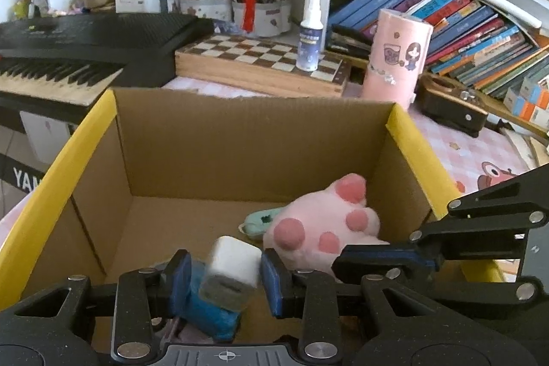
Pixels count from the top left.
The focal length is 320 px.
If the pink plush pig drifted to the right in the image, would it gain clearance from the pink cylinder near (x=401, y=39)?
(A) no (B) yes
A
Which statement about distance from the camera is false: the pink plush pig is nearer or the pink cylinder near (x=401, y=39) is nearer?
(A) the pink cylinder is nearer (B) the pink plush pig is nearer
A
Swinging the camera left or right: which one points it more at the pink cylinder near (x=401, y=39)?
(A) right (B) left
A
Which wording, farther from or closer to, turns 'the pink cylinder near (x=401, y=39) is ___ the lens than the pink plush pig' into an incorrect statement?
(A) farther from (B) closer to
B
